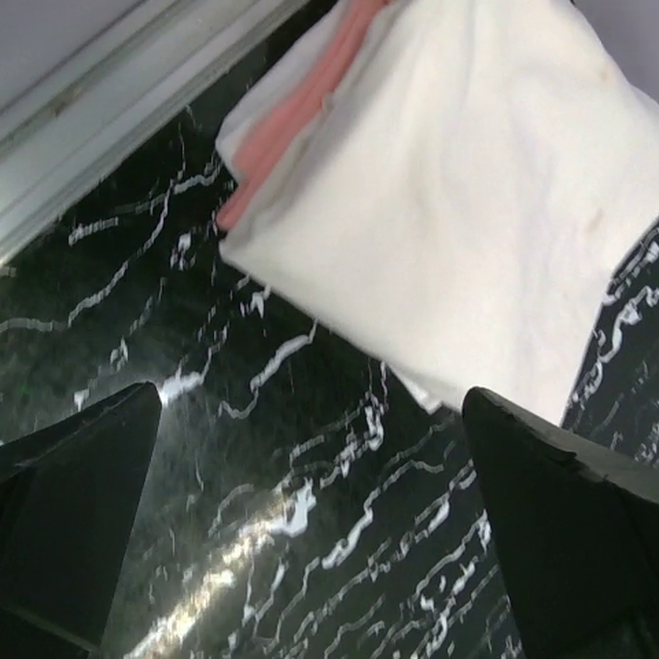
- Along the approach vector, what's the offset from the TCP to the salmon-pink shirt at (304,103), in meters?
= 0.175
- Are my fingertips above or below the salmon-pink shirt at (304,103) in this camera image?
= below
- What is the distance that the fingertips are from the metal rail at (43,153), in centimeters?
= 21.0
